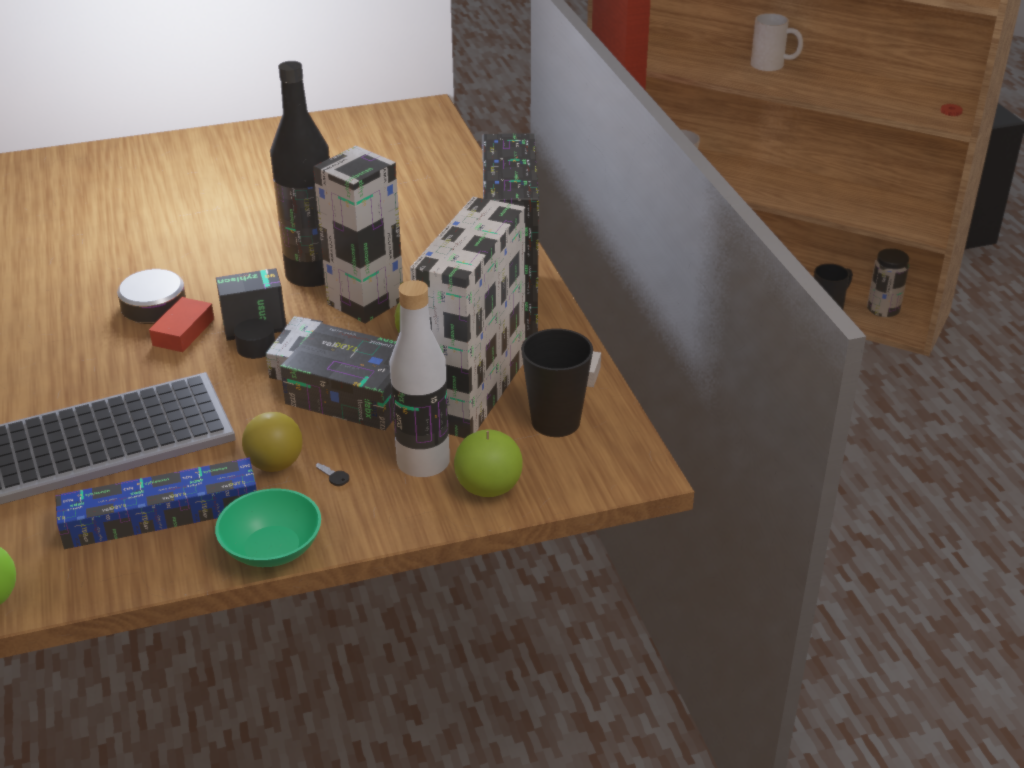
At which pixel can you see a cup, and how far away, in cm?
(556, 387), 150.7 cm

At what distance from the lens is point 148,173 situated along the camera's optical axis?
208.2 centimetres

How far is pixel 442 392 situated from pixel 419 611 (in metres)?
0.95

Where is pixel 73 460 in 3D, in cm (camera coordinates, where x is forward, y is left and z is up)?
(150.7, 48.9, -8.5)

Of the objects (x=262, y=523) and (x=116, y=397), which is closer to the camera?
(x=262, y=523)

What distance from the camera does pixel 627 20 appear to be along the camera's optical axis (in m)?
2.54

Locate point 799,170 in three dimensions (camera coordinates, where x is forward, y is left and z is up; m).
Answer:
(3.028, -0.645, 0.479)

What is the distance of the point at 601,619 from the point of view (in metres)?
2.30

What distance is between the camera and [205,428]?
1.55 meters

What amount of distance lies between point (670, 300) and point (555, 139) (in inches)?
20.17

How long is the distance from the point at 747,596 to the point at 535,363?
0.49 metres

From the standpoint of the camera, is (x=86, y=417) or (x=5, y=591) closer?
(x=5, y=591)

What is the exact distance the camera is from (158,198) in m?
2.02

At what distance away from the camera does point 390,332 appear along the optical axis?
173.4cm

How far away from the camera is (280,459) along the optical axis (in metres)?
1.48

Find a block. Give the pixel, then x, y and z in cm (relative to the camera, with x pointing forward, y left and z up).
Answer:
(182, 324), at (170.7, 41.7, 7.5)

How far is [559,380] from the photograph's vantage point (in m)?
1.50

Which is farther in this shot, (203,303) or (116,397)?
(203,303)

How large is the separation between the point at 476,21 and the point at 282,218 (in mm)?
2829
